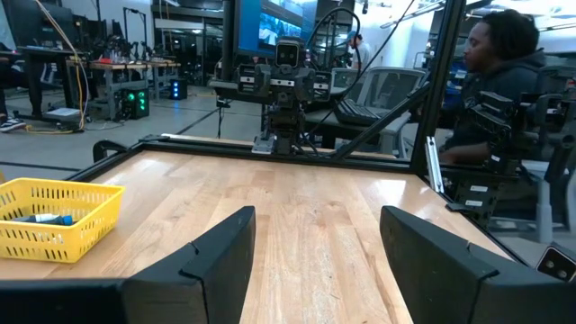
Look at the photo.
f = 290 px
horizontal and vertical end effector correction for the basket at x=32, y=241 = Left by 11.6 in and down by 5.2 in.
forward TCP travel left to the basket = 6.8 in.
